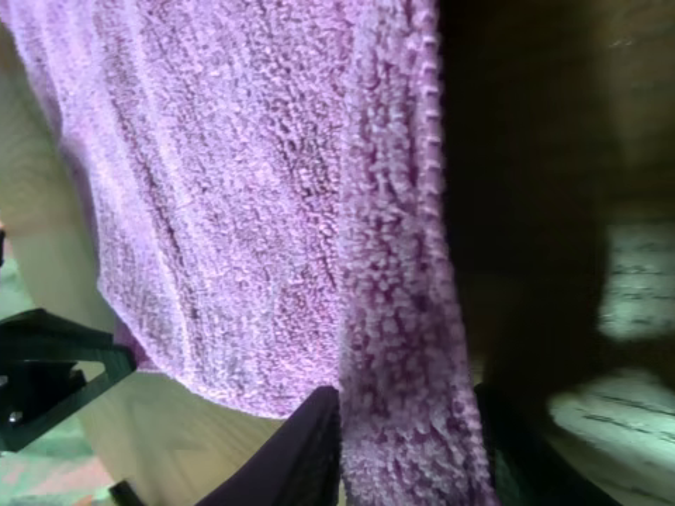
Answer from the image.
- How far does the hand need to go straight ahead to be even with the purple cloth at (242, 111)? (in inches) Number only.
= 2.0
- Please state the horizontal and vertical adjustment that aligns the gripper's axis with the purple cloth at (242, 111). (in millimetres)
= left: 42 / up: 55
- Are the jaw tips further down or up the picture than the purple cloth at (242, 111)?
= down
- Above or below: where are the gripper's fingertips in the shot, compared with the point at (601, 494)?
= above
